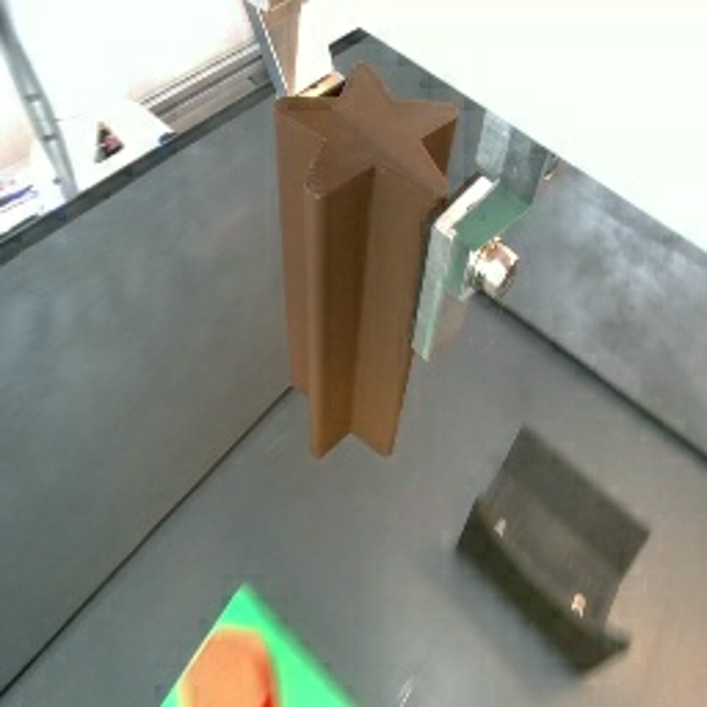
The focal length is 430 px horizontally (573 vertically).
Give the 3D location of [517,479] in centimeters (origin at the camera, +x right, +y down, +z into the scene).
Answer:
(16.7, 8.9, 41.6)

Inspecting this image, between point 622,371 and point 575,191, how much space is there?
0.159 meters

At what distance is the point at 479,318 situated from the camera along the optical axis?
1.731 ft

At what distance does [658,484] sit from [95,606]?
0.534 meters

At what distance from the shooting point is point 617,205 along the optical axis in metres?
0.467

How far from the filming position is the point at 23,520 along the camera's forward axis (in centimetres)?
34.4

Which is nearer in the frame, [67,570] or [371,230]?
[371,230]

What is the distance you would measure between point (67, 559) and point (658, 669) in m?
0.491

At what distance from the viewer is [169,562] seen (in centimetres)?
39.0

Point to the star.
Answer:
(354, 263)

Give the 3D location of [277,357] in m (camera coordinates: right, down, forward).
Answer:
(-0.073, 0.001, 0.467)

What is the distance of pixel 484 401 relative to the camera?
1.543 ft

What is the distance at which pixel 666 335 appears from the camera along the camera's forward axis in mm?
444

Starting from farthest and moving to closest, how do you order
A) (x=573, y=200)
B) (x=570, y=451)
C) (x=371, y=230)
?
(x=573, y=200)
(x=570, y=451)
(x=371, y=230)

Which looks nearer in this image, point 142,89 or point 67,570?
point 67,570

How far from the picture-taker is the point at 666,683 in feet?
1.122

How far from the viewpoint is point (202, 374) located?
1.389 ft

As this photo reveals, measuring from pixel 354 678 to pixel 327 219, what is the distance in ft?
1.067

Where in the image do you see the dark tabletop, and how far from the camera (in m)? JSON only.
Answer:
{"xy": [365, 553], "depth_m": 0.393}
